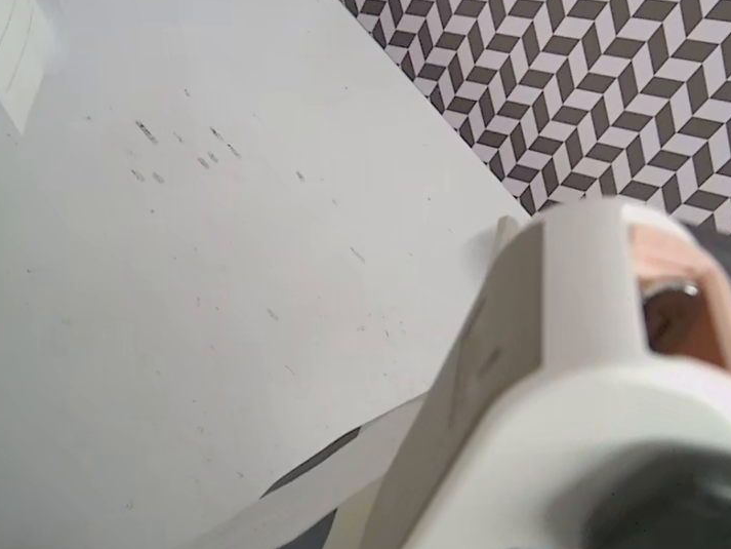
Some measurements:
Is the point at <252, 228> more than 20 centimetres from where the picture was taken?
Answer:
Yes.
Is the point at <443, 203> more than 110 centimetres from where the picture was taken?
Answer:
No.
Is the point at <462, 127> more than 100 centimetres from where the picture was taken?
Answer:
No.
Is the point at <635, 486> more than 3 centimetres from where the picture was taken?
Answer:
Yes.
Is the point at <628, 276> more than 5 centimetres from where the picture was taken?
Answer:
Yes.
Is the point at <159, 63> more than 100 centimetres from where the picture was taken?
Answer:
No.
